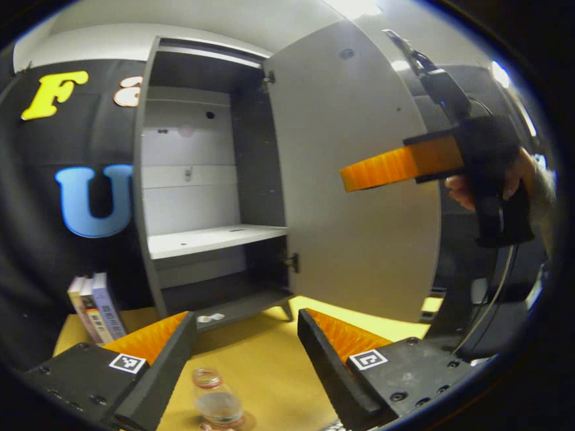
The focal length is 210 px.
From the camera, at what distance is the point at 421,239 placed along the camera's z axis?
0.323 m

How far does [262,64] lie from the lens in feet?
1.748

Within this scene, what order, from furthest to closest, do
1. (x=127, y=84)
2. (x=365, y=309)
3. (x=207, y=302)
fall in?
(x=127, y=84) > (x=207, y=302) > (x=365, y=309)

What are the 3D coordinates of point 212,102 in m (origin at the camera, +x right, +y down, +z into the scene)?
(-0.271, -0.517, 0.686)

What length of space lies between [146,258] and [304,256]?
0.373m

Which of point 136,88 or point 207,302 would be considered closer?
point 207,302

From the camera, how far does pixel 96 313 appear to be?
0.853 feet

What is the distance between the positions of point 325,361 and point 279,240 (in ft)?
1.696

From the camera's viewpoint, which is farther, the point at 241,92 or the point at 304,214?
the point at 241,92

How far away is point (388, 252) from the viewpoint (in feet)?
1.220

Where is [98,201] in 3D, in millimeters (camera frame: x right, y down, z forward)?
(-675, -60, 528)

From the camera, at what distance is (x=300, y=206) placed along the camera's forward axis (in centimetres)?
52.7

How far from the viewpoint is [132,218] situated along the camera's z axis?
0.628 metres

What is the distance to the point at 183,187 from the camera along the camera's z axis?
0.619 m

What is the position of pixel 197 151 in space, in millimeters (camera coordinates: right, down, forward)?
(-305, -257, 655)

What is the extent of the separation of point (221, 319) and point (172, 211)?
0.412 m

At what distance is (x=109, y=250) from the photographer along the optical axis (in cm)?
56.3

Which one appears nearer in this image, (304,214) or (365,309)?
(365,309)

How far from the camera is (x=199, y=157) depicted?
2.161 feet

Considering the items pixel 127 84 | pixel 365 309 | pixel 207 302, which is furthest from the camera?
pixel 127 84

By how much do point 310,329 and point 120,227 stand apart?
0.791 metres

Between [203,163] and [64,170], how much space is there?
56.6cm

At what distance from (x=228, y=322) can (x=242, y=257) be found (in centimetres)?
36.2
